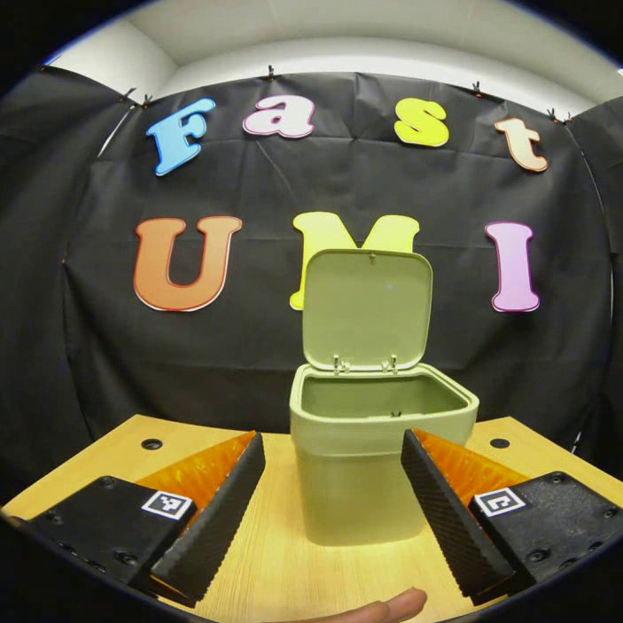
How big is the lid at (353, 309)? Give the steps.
Physical span ≈ 18.1 cm
Opposite edges: (303, 307), (429, 314)
Span in pixels = √((429 − 303)² + (314 − 307)²) = 126 px
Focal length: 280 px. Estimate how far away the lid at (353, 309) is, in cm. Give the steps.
Depth = focal length × physical span / span in pixels = 280 × 18.1 / 126 = 40.2 cm
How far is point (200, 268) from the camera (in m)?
0.66
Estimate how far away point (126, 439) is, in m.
0.45
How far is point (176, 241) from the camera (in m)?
0.64
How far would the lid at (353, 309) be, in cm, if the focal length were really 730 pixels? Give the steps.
Depth = focal length × physical span / span in pixels = 730 × 18.1 / 126 = 104.9 cm
